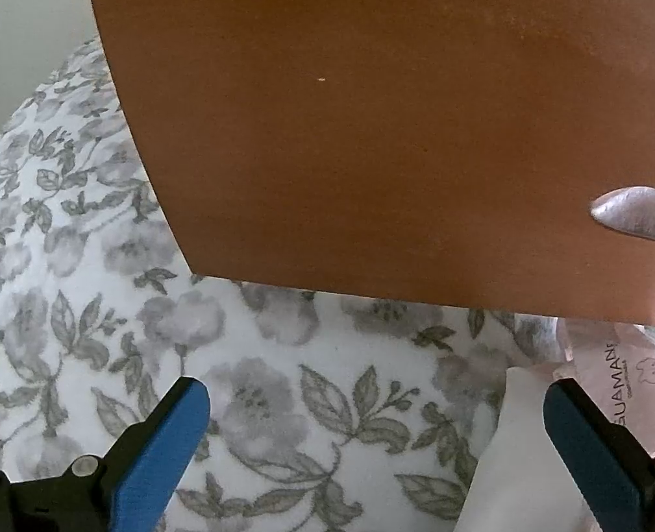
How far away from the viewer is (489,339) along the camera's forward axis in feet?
0.89

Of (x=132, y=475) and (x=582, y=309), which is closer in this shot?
(x=132, y=475)

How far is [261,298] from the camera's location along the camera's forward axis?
0.29 meters

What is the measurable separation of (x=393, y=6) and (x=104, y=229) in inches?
13.13

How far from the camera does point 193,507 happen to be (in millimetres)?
210

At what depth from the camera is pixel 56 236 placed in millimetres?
314

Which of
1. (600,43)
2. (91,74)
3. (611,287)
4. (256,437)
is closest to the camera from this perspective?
(600,43)

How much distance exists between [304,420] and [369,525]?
0.08 m

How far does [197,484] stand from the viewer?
0.22m

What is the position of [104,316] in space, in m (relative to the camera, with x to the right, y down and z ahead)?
(-0.176, 0.039, 0.276)

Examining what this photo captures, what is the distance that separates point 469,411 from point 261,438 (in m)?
0.14

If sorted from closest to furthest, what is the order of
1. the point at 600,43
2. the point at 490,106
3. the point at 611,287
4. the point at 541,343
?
the point at 600,43
the point at 490,106
the point at 611,287
the point at 541,343

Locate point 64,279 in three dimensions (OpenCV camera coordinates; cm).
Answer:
(-23.0, 1.1, 29.1)

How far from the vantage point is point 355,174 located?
0.331 ft

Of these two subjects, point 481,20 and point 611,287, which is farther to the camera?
point 611,287

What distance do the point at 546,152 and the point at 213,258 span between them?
11.6cm

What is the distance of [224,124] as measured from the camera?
9.1 cm

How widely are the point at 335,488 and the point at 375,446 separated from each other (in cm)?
3.8

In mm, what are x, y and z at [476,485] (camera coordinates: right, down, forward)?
(78, 121, 182)

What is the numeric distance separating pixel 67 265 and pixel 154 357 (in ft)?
0.43

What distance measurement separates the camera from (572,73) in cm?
6.3

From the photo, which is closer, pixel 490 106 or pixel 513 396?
pixel 490 106

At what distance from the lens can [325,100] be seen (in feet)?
0.27
